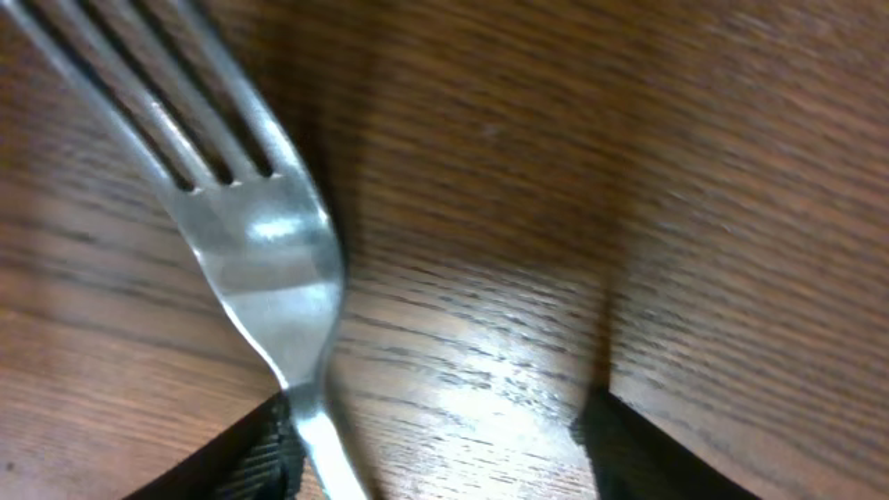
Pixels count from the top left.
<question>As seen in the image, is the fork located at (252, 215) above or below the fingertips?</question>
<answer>In the image, the fork located at (252, 215) is above the fingertips.</answer>
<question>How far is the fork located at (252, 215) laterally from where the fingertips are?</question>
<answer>Should be 0.033 meters left.</answer>
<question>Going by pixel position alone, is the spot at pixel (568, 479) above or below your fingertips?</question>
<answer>The spot at pixel (568, 479) appears below the fingertips in the picture.</answer>
